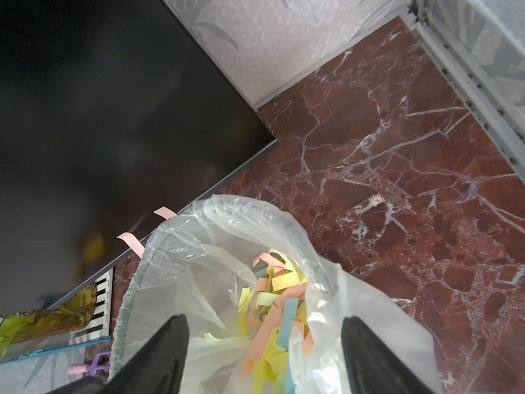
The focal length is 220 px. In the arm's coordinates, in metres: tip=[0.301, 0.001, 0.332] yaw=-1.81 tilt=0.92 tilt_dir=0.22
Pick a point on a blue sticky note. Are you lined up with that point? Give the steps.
Blue sticky note: at (290, 308)
Where the gripper would land if lowered straight down: (305, 311)
Offset right in the picture ≈ -0.097 m
Offset up in the picture ≈ -0.020 m
Picture right, in the arm's axes = (cos(yaw), sin(yaw)) = (cos(-1.81), sin(-1.81)) = (-0.237, -0.972)
Picture up, in the arm's axes = (-sin(yaw), cos(yaw)) = (0.972, -0.237)
Move = offset right * picture right + offset up * picture up = -0.097 * (-0.237, -0.972) + (-0.020) * (0.972, -0.237) = (0.004, 0.099) m
Target = tip + move = (0.301, 0.001) + (0.004, 0.099) = (0.305, 0.100) m
Length of the move = sqrt(0.004^2 + 0.099^2) = 0.099 m
Lined up (within 0.02 m)? 0.099 >= 0.02, so no
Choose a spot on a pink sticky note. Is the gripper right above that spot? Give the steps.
Pink sticky note: at (273, 317)
Where the gripper would land if lowered straight down: (305, 311)
Offset right in the picture ≈ -0.126 m
Offset up in the picture ≈ -0.034 m
Picture right, in the arm's axes = (cos(yaw), sin(yaw)) = (cos(-1.81), sin(-1.81)) = (-0.237, -0.972)
Picture up, in the arm's axes = (-sin(yaw), cos(yaw)) = (0.972, -0.237)
Move = offset right * picture right + offset up * picture up = -0.126 * (-0.237, -0.972) + (-0.034) * (0.972, -0.237) = (-0.003, 0.131) m
Target = tip + move = (0.301, 0.001) + (-0.003, 0.131) = (0.298, 0.132) m
Length of the move = sqrt((-0.003)^2 + 0.131^2) = 0.131 m
Lined up (within 0.02 m)? 0.131 >= 0.02, so no
